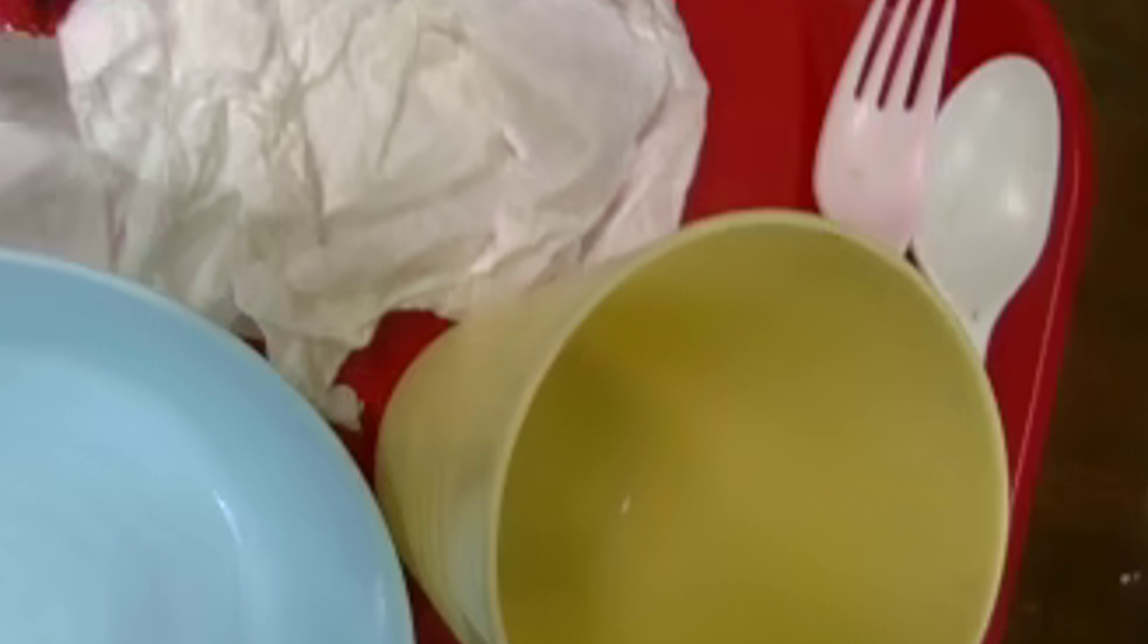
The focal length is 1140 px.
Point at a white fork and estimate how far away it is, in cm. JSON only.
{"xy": [880, 120], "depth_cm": 23.5}
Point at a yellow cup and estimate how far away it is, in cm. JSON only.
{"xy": [694, 470], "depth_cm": 20.6}
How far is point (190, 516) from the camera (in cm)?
19.3
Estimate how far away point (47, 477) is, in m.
0.18
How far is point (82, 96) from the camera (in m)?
0.16
